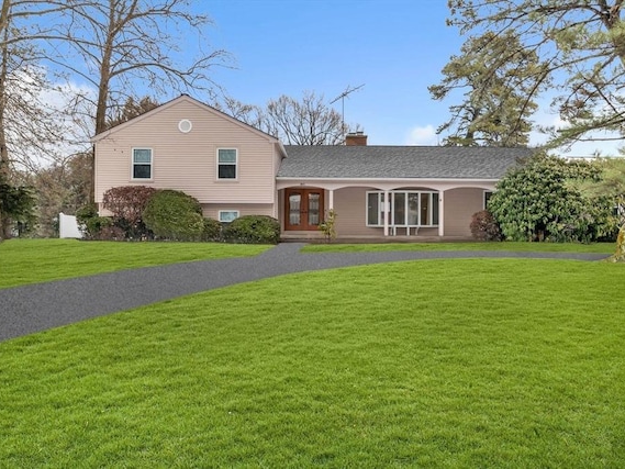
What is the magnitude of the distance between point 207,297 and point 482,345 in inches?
189

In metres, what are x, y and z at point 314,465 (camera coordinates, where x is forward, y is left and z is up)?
(3.46, -0.02, -1.57)

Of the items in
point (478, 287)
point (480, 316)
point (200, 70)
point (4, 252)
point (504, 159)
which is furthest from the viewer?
point (504, 159)

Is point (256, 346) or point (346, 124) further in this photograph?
point (346, 124)

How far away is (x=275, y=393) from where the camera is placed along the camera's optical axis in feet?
15.2

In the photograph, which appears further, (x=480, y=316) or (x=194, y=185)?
(x=194, y=185)

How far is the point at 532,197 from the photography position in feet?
61.5

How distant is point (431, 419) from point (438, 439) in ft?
1.08

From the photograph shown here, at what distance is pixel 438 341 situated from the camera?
622 cm

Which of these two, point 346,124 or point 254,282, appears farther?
point 346,124

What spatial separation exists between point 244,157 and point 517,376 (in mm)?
17488

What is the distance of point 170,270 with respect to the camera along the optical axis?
1180cm

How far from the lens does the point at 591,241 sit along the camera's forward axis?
62.5 ft

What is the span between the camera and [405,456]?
3568 millimetres

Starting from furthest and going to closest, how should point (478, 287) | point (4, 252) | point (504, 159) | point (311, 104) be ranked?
point (311, 104) > point (504, 159) > point (4, 252) > point (478, 287)

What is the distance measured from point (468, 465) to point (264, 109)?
4149 centimetres

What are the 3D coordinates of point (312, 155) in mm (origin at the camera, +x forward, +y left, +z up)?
(25098, -4, 3914)

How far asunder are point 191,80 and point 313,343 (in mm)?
14974

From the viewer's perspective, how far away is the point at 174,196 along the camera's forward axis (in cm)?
2001

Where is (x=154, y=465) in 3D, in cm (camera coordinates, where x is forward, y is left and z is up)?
(348, 108, -157)

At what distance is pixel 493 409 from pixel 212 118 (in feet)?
62.5

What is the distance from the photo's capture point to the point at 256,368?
5.30 m

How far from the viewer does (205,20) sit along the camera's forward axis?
1821 centimetres
